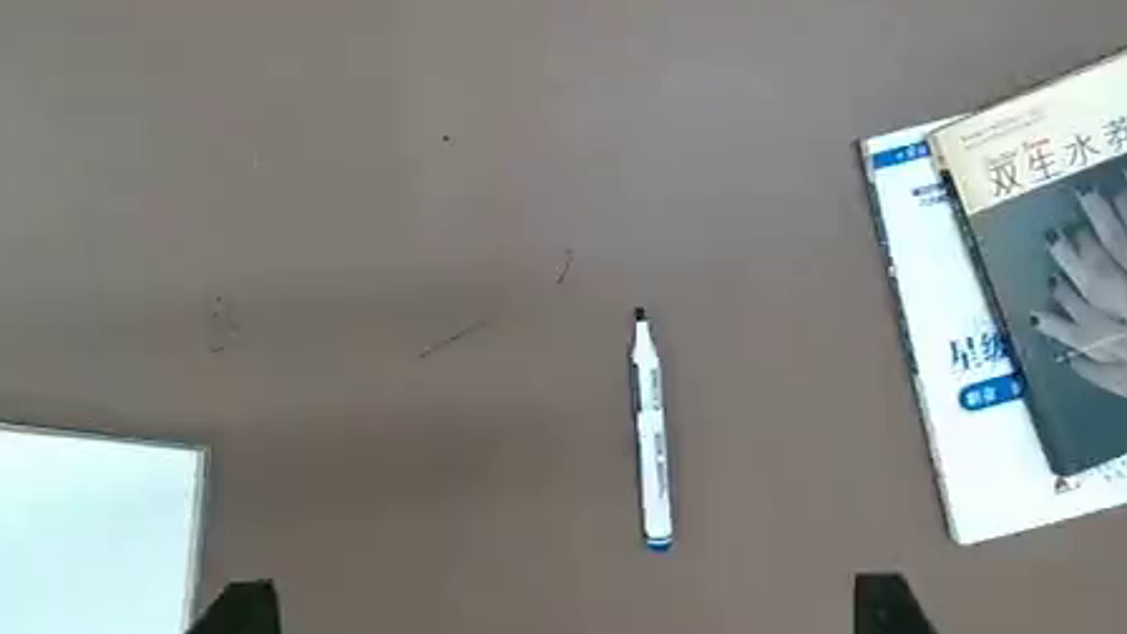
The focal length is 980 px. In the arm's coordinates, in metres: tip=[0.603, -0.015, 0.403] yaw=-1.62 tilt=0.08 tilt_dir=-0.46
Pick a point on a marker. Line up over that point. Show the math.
Marker: at (645, 361)
Where the gripper would land: (593, 310)
Error right in the picture ~ 0.029 m
Error up in the picture ~ -0.028 m
Picture right, in the arm's axes = (cos(yaw), sin(yaw)) = (cos(-1.62), sin(-1.62)) = (-0.049, -0.999)
Picture up, in the arm's axes = (-sin(yaw), cos(yaw)) = (0.999, -0.049)
Move = error right * picture right + error up * picture up = 0.029 * (-0.049, -0.999) + (-0.028) * (0.999, -0.049) = (-0.029, -0.028) m
Goal = tip + move = (0.603, -0.015) + (-0.029, -0.028) = (0.574, -0.043) m
Distance to move = sqrt((-0.029)**2 + (-0.028)**2) = 0.040 m
Already lined up (within 0.02 m)? 0.040 >= 0.02, so no
